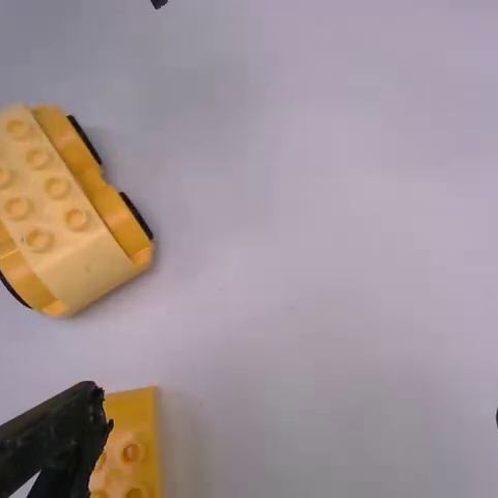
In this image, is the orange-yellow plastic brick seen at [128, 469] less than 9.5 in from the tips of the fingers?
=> Yes
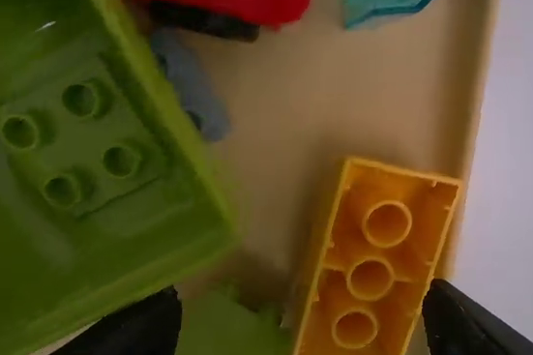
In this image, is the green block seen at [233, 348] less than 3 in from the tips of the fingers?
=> Yes
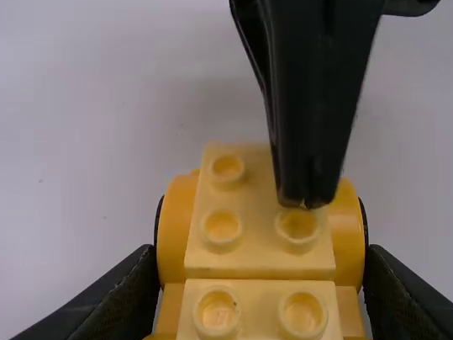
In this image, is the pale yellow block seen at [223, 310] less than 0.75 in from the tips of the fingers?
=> No
